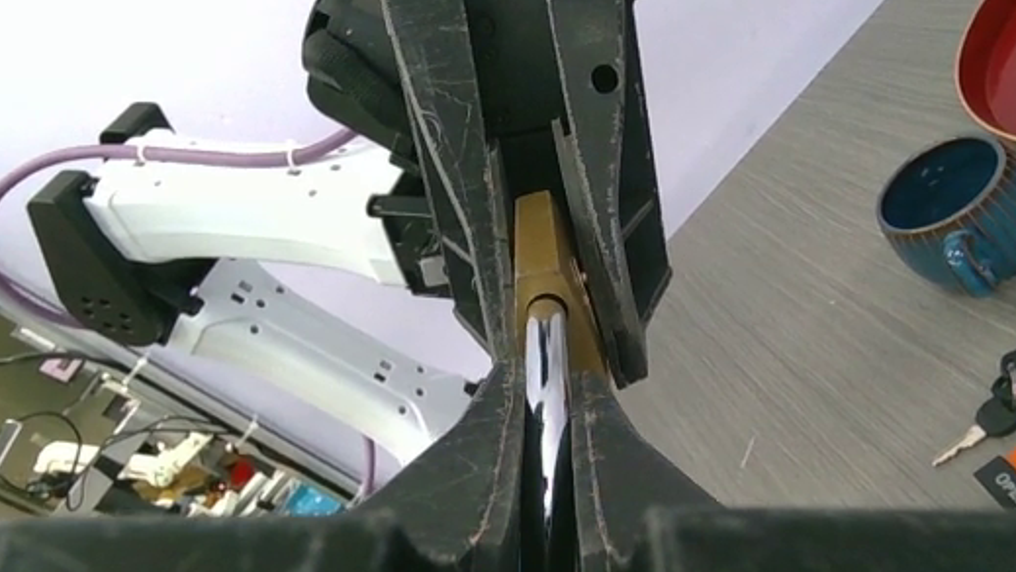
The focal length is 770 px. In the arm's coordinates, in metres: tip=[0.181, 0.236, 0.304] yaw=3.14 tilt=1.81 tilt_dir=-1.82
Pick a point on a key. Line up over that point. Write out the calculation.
Key: at (997, 420)
Spot straight below the gripper: below the image
Error right in the image ≈ 0.046 m
Error up in the image ≈ 0.185 m
Image right, in the arm's axes = (cos(yaw), sin(yaw)) = (cos(3.14), sin(3.14)) = (-1.000, 0.002)
Image up, in the arm's axes = (-sin(yaw), cos(yaw)) = (-0.002, -1.000)
Move = error right · image right + error up · image up = 0.046 · (-1.000, 0.002) + 0.185 · (-0.002, -1.000) = (-0.046, -0.185) m
Goal = tip + move = (0.181, 0.236) + (-0.046, -0.185) = (0.135, 0.051) m
Length of the move = √((-0.046)² + (-0.185)²) = 0.191 m
Lined up already (within 0.02 m)? 0.191 ≥ 0.02, so no
